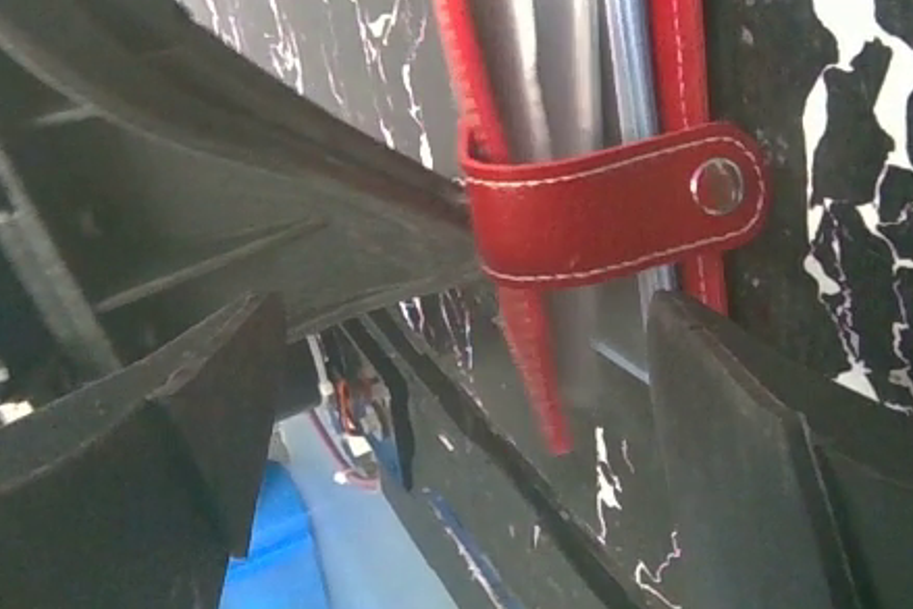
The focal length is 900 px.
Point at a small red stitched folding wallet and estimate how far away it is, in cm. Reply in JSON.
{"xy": [641, 204], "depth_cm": 15.3}
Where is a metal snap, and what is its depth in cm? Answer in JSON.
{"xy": [716, 183], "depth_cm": 15.4}
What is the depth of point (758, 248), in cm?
16.3
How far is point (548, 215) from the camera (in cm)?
15.1
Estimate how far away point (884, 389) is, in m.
0.145
